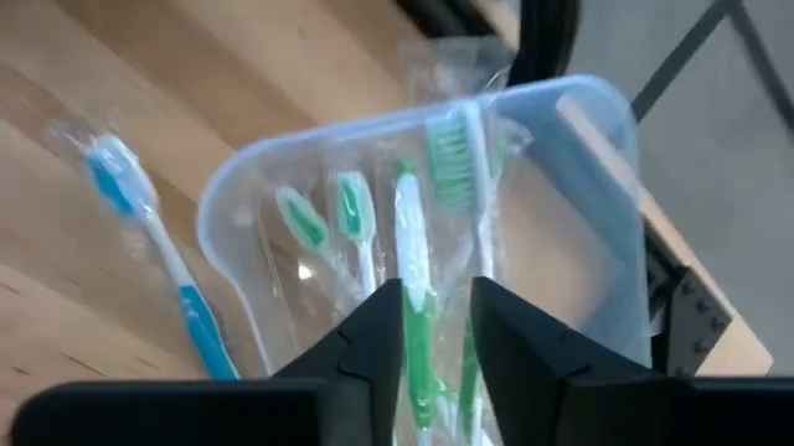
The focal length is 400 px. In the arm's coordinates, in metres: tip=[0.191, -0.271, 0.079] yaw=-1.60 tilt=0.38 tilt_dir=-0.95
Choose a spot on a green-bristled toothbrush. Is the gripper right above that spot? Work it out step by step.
Green-bristled toothbrush: pixel (410, 214)
Going straight down, the gripper lands at: (383, 246)
Error right in the picture ≈ 0.010 m
Error up in the picture ≈ 0.014 m
Picture right, in the arm's axes = (cos(yaw), sin(yaw)) = (cos(-1.60), sin(-1.60)) = (-0.029, -1.000)
Picture up, in the arm's axes = (-sin(yaw), cos(yaw)) = (1.000, -0.029)
Move = error right × picture right + error up × picture up = 0.010 × (-0.029, -1.000) + 0.014 × (1.000, -0.029) = (0.014, -0.010) m
New position = tip + move = (0.191, -0.271) + (0.014, -0.010) = (0.205, -0.281) m
Length of the move = √(0.014² + (-0.010)²) = 0.017 m
Lined up (within 0.02 m)? 0.017 < 0.02, so yes
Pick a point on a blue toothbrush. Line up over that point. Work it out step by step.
Blue toothbrush: pixel (119, 179)
Going straight down, the gripper lands at: (383, 246)
Error right in the picture ≈ -0.097 m
Error up in the picture ≈ 0.029 m
Picture right, in the arm's axes = (cos(yaw), sin(yaw)) = (cos(-1.60), sin(-1.60)) = (-0.029, -1.000)
Picture up, in the arm's axes = (-sin(yaw), cos(yaw)) = (1.000, -0.029)
Move = error right × picture right + error up × picture up = -0.097 × (-0.029, -1.000) + 0.029 × (1.000, -0.029) = (0.032, 0.096) m
New position = tip + move = (0.191, -0.271) + (0.032, 0.096) = (0.223, -0.175) m
Length of the move = √(0.032² + 0.096²) = 0.101 m
Lined up already (within 0.02 m)? 0.101 ≥ 0.02, so no
